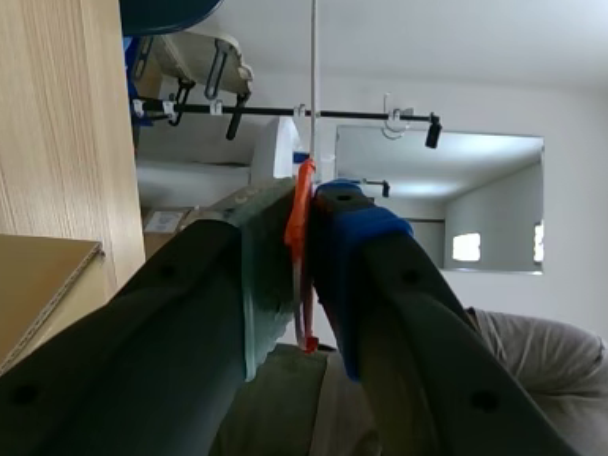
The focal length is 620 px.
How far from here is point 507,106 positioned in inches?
94.20

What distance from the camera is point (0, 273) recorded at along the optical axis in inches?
6.52

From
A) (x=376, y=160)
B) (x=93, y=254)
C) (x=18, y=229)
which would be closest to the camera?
(x=93, y=254)

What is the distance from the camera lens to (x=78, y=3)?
1.352 feet

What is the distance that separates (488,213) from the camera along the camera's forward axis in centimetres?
272.4

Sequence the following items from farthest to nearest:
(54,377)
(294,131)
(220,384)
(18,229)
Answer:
1. (294,131)
2. (18,229)
3. (220,384)
4. (54,377)

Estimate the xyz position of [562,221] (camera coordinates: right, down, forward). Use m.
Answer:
(1.026, -0.024, 2.366)

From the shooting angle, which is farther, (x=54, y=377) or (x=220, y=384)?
(x=220, y=384)

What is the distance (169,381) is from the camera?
0.267 ft

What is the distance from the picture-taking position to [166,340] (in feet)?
0.264

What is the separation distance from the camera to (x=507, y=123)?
2.395 meters

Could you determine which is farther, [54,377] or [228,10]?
[228,10]

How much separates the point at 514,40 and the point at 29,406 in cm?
212.5

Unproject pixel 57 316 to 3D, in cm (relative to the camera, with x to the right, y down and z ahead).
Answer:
(-6.0, 2.1, 16.0)

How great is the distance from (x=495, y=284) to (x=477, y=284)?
68 millimetres

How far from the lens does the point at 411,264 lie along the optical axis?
0.307 feet

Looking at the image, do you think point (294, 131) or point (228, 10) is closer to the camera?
point (228, 10)

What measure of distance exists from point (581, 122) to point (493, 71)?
44.7 centimetres

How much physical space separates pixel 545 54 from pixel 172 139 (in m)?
1.456

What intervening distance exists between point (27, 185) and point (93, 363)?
1.091 feet

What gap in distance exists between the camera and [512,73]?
2241mm

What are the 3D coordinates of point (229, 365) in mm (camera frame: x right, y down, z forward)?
(-11, 21, 100)
